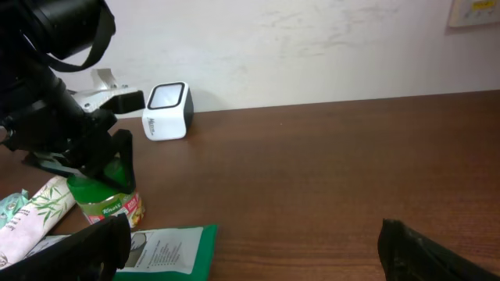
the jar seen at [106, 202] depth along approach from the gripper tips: 16.0 cm.
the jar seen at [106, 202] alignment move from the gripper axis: 16.3 cm left / 11.5 cm down.
